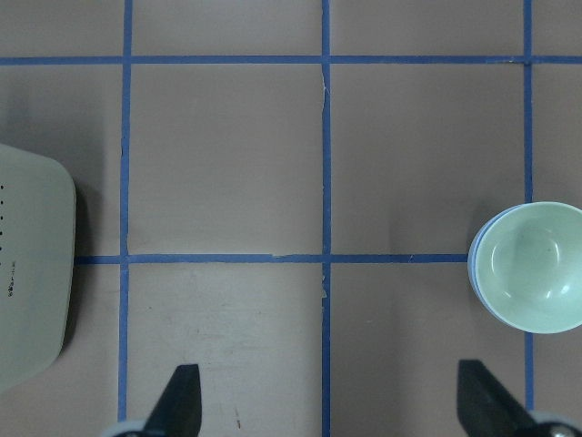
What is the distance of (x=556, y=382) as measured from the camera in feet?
1.64

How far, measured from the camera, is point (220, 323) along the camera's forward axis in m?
0.50

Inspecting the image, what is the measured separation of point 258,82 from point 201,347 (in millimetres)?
324

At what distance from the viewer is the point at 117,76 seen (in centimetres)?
50.9

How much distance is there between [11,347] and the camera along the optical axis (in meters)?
0.39

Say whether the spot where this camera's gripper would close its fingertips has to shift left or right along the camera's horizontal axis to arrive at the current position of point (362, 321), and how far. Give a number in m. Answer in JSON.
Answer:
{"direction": "right", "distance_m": 0.069}

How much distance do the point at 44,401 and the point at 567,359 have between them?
2.057 feet

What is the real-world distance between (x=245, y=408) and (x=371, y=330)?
0.17 metres

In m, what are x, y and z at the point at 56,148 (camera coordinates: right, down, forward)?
(-0.285, -0.086, 0.508)

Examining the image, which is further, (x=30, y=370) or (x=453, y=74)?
(x=453, y=74)

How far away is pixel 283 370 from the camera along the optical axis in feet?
1.64

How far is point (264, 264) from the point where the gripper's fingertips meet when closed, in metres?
0.35

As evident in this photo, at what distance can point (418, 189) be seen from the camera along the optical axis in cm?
50.6

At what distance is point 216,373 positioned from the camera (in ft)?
1.64

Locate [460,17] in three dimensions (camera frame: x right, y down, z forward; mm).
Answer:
(203, -245, 510)

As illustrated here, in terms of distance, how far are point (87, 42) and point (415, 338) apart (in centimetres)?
53.1

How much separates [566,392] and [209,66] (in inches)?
22.81

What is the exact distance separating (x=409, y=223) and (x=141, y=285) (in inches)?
12.94

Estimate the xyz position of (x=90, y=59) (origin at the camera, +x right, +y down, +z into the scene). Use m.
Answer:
(-0.246, -0.195, 0.510)

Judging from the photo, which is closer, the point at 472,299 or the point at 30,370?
the point at 30,370

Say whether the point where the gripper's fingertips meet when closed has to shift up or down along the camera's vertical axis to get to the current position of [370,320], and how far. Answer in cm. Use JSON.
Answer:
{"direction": "down", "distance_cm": 6.2}

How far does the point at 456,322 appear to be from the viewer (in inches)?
19.78

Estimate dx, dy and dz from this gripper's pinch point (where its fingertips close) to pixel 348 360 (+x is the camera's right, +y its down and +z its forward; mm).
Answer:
(53, 108, 339)

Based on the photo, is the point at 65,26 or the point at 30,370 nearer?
the point at 30,370

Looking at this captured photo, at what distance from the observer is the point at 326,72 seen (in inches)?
20.04
